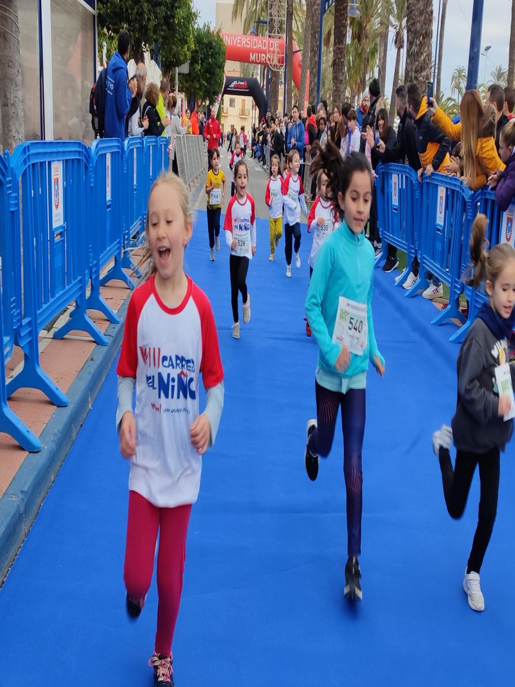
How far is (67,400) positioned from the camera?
20.9 ft

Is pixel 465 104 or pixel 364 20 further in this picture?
pixel 364 20

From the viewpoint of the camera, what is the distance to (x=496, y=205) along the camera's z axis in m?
9.03

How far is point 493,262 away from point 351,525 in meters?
1.32

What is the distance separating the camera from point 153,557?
3.35 m

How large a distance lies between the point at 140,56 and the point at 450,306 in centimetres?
1726

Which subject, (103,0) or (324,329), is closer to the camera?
(324,329)

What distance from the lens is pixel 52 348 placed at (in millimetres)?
7941

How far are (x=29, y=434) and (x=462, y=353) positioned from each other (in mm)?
2594

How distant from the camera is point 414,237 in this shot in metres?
13.2

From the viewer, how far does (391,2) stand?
6388 centimetres

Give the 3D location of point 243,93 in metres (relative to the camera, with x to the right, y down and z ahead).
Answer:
(-1.15, -20.24, 79.46)

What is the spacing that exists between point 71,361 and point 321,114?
637 inches

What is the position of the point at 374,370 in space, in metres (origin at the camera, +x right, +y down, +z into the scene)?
(1.07, 0.25, 8.76)

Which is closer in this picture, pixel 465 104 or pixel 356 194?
pixel 356 194

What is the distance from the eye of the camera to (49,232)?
6.67 m

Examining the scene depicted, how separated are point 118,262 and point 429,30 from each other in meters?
8.13

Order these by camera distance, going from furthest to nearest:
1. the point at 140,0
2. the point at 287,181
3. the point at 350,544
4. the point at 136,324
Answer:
the point at 140,0 > the point at 287,181 > the point at 350,544 > the point at 136,324

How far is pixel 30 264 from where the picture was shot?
5994 mm

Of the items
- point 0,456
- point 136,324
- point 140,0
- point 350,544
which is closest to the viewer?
point 136,324

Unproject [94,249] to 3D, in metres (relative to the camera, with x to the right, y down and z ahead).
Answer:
(-1.51, -0.87, 8.93)

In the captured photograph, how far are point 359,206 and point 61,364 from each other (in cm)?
370

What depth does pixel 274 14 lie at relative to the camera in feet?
202
